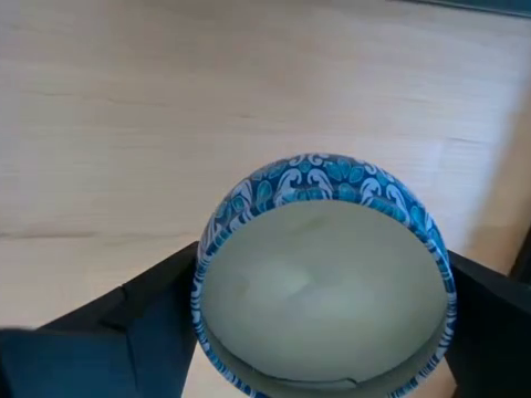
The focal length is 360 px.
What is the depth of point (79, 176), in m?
0.136
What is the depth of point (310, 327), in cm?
8.6
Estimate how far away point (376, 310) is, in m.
0.084
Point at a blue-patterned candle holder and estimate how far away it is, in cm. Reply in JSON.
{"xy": [321, 278], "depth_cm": 8.2}
